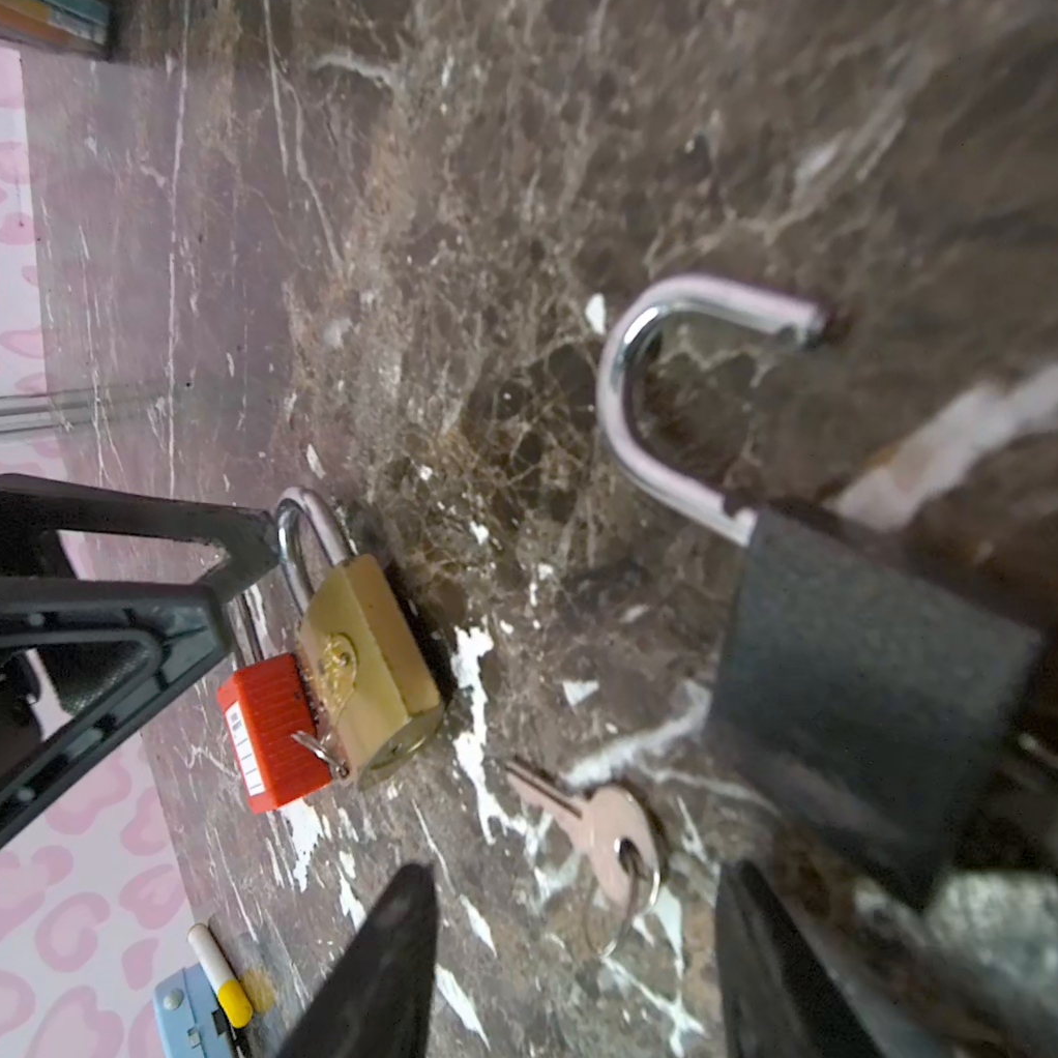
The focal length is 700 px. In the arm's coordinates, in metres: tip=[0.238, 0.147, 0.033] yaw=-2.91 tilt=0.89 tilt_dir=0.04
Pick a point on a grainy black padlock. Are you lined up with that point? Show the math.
Grainy black padlock: at (861, 701)
Spot straight below the gripper: (681, 817)
Offset right in the picture ≈ 0.031 m
Offset up in the picture ≈ 0.040 m
Picture right, in the arm's axes = (cos(yaw), sin(yaw)) = (cos(-2.91), sin(-2.91)) = (-0.973, -0.230)
Picture up, in the arm's axes = (-sin(yaw), cos(yaw)) = (0.230, -0.973)
Move = offset right × picture right + offset up × picture up = 0.031 × (-0.973, -0.230) + 0.040 × (0.230, -0.973) = (-0.021, -0.046) m
Target = tip + move = (0.238, 0.147) + (-0.021, -0.046) = (0.217, 0.101) m
Length of the move = √((-0.021)² + (-0.046)²) = 0.051 m
Lined up (within 0.02 m)? 0.051 ≥ 0.02, so no
